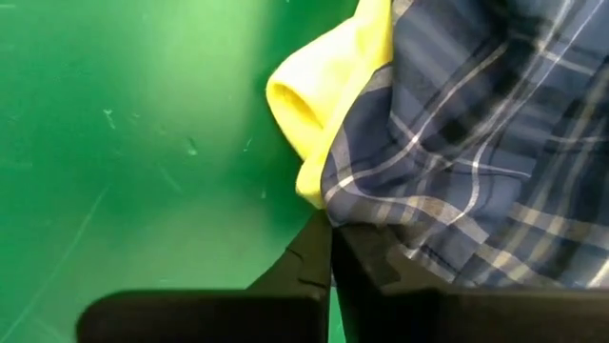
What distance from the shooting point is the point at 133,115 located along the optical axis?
90 mm

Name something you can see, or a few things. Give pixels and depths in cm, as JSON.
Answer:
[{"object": "small yellow garment", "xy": [324, 105], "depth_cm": 9.8}]

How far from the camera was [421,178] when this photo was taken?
0.10 m

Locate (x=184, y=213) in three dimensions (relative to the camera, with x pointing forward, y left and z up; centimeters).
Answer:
(10.6, 4.1, -1.5)

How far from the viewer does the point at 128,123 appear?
0.296 feet

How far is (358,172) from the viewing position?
0.308ft

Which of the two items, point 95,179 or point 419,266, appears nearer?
point 419,266

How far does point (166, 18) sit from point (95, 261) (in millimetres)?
77

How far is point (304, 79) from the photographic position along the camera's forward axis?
98 millimetres

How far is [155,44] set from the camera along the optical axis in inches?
3.48

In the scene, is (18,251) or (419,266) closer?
(419,266)

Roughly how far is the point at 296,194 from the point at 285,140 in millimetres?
24

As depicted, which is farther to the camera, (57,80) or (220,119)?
(220,119)

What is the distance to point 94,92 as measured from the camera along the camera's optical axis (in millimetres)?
84

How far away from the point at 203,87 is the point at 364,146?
0.180 feet

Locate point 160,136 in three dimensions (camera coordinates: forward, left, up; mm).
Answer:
(96, 45, 11)

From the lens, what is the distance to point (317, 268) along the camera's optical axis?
6.2 centimetres

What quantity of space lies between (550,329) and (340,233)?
52mm
